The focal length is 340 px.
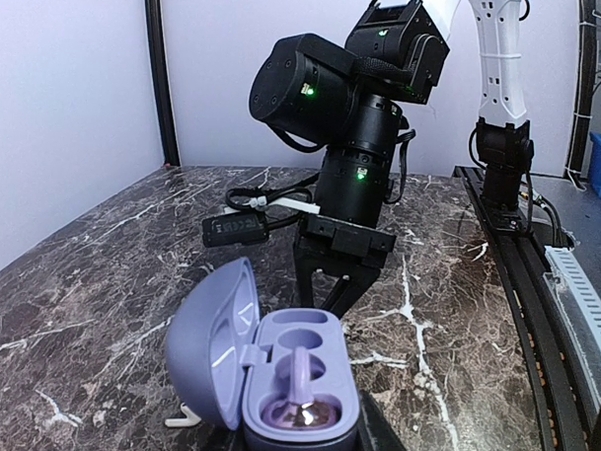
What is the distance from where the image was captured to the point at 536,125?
59.5cm

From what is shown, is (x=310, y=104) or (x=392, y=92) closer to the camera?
(x=310, y=104)

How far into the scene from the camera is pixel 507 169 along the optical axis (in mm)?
439

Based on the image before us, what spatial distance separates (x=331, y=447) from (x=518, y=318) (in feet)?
1.01

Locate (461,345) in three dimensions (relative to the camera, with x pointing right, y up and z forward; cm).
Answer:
(14.2, -10.5, 26.3)

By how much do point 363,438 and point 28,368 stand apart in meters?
0.34

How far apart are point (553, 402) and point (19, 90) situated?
0.82m

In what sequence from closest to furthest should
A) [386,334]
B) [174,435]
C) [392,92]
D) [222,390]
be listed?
[222,390] < [174,435] < [392,92] < [386,334]

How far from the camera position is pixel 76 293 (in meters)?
0.35

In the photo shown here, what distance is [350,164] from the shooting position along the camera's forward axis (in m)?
0.25

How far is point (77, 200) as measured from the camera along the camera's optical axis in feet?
1.93

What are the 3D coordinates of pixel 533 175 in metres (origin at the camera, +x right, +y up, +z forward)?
(0.524, 0.113, 0.633)

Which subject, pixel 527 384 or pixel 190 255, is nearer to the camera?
pixel 527 384

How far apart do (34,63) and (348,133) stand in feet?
1.96

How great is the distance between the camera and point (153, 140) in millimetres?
812

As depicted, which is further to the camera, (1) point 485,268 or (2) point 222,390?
(1) point 485,268

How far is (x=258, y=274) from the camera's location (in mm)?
379

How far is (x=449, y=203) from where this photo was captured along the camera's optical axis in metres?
0.52

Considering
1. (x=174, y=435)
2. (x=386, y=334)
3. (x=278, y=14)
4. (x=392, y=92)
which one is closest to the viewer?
(x=174, y=435)

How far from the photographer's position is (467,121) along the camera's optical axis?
25.61 inches

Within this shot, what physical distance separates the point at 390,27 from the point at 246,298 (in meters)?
0.24

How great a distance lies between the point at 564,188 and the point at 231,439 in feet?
2.51

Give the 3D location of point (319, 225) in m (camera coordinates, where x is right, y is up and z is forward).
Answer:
(0.013, 0.000, 0.230)
